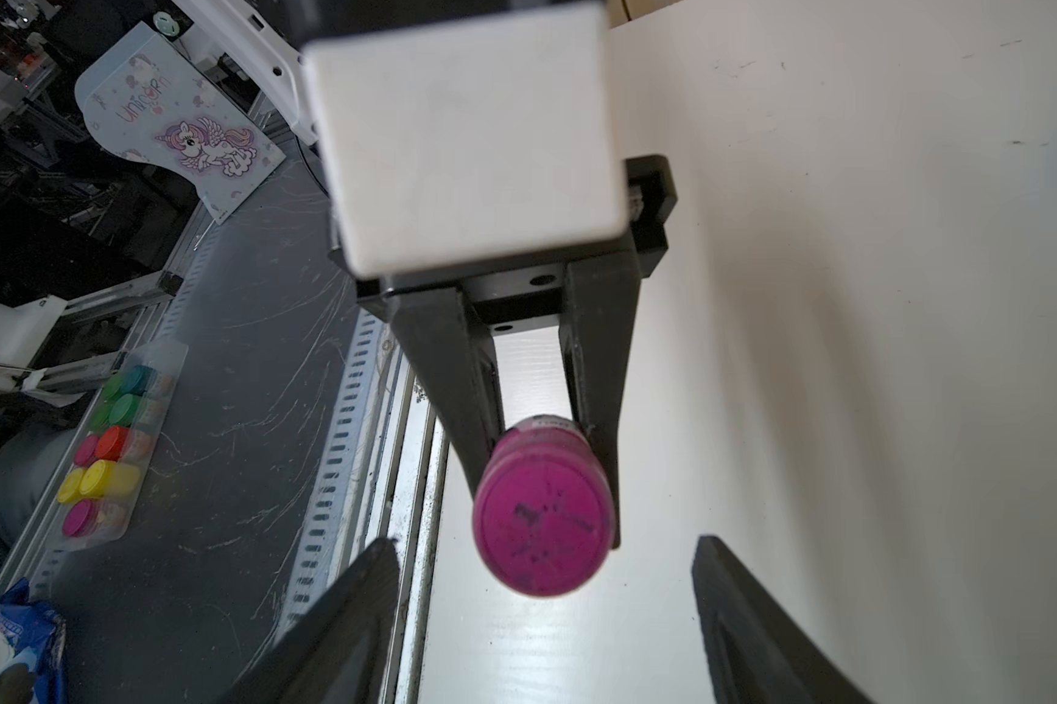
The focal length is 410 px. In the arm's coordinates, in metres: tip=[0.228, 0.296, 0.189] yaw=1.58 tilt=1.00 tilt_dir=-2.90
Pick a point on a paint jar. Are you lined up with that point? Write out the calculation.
Paint jar: at (542, 507)
Going straight down, the gripper lands at: (543, 566)
Error right in the image ≈ 0.001 m
Error up in the image ≈ 0.011 m
Image right, in the arm's axes = (cos(yaw), sin(yaw)) = (cos(1.58), sin(1.58)) = (-0.009, 1.000)
Image up, in the arm's axes = (-sin(yaw), cos(yaw)) = (-1.000, -0.009)
Move = error right · image right + error up · image up = 0.001 · (-0.009, 1.000) + 0.011 · (-1.000, -0.009) = (-0.011, 0.001) m
Goal = tip + move = (0.228, 0.296) + (-0.011, 0.001) = (0.217, 0.297) m
Distance to move = √((-0.011)² + 0.001²) = 0.011 m
Lined up (within 0.02 m)? 0.011 < 0.02, so yes
